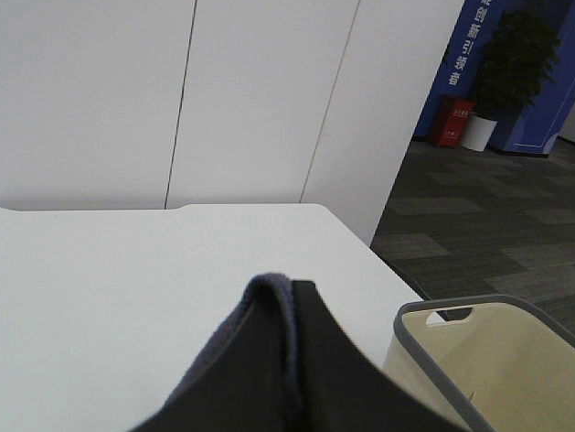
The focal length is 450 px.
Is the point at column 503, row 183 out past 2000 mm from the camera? Yes.
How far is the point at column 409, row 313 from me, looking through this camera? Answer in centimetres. Roughly 57 cm.
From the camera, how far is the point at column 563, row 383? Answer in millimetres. Roughly 608 mm.
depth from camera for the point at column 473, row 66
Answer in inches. Roughly 199 in.
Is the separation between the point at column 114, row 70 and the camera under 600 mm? No.
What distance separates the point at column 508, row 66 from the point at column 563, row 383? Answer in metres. Roughly 5.08 m.
